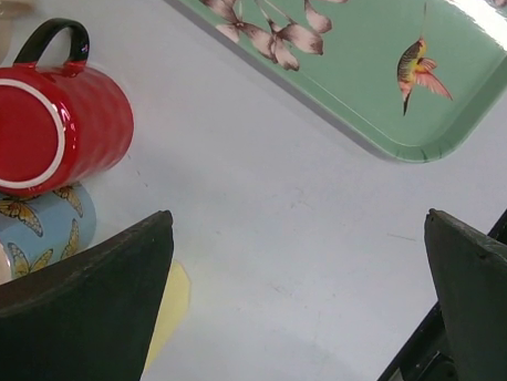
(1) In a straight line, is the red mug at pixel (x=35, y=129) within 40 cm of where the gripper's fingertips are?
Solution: yes
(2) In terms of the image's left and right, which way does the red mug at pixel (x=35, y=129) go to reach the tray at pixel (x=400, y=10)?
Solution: right
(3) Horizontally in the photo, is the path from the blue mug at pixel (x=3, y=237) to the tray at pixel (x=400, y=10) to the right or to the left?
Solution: right
